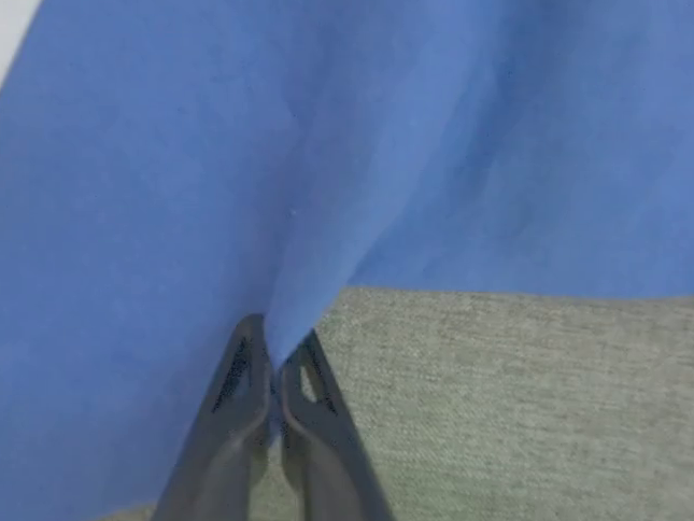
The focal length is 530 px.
Q1. What depth would a depth sensor at the camera report for the surface at column 482, row 476, in centimeters?
A1. 11.9

Q2. What's the z-distance of the surface at column 623, row 323 from the camera, in centimeters?
A2. 12.6

Q3. Where along the depth axis is the surface at column 567, row 456, counting from the camera, in centimeters?
A3. 12.3

Q4. Along the viewing direction, how far away is the surface at column 685, row 412, in centimeters?
A4. 12.8

